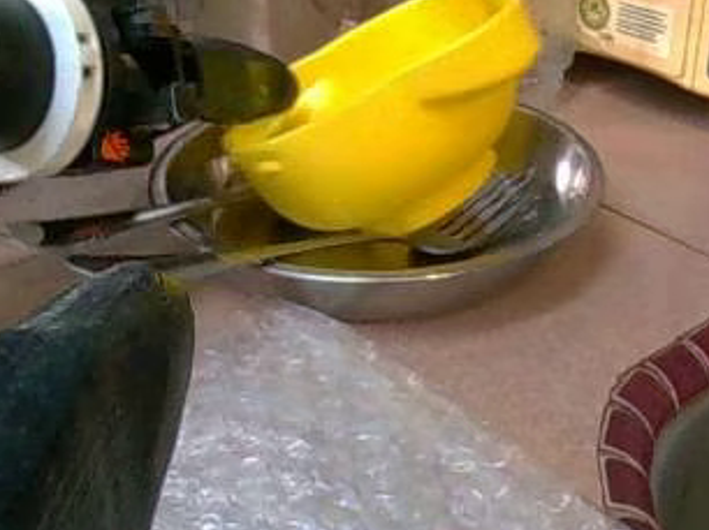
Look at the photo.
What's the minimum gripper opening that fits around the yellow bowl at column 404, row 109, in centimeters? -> 10.4 cm
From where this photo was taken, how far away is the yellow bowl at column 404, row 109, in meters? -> 0.284 m
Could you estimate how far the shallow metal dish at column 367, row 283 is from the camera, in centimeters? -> 28.3 cm
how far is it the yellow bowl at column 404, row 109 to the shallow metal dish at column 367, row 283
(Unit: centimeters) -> 5.4 cm
